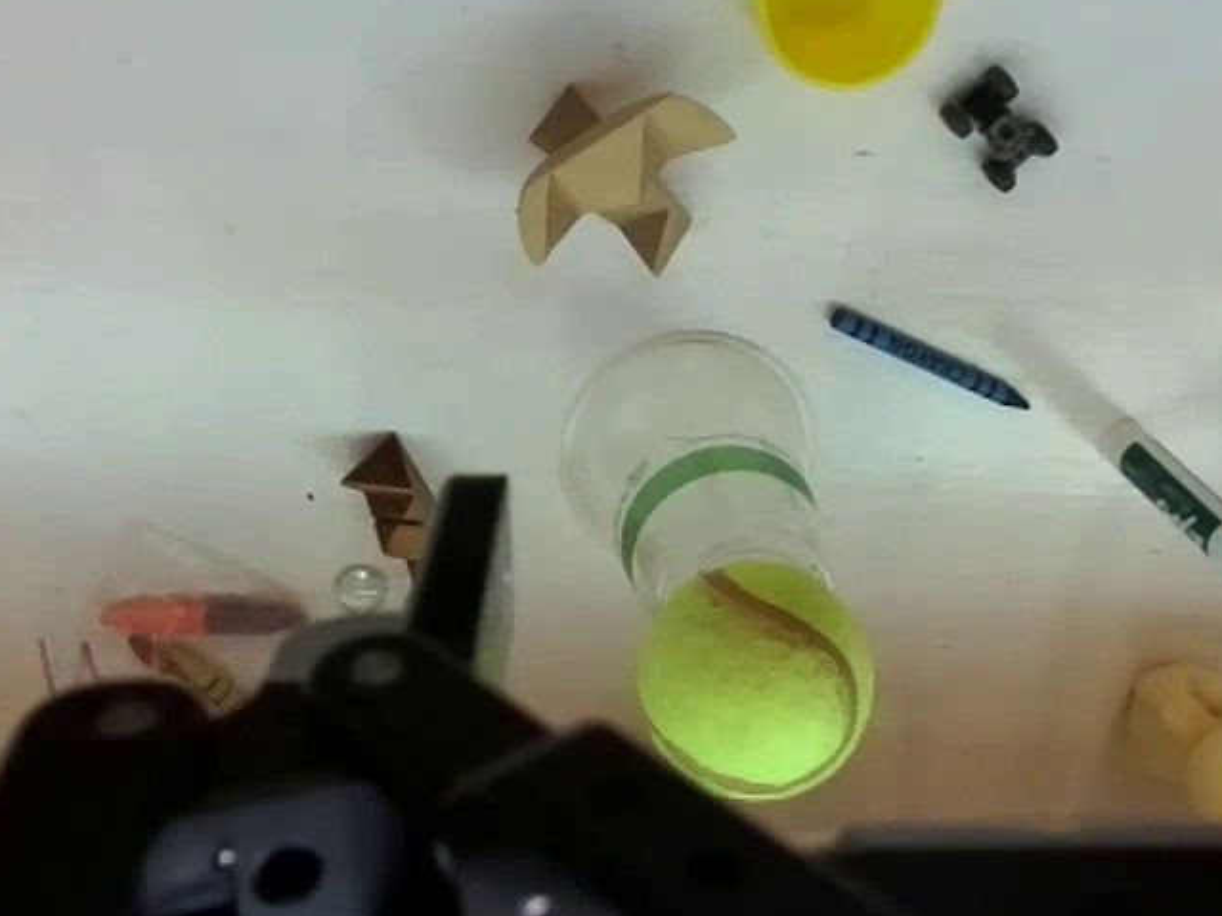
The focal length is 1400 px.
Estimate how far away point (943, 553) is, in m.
0.54
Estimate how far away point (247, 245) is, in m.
0.46
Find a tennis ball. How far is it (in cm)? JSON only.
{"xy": [752, 654], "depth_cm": 36.0}
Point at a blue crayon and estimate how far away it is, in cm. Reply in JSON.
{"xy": [855, 324], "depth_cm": 49.6}
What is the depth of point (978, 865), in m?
0.09
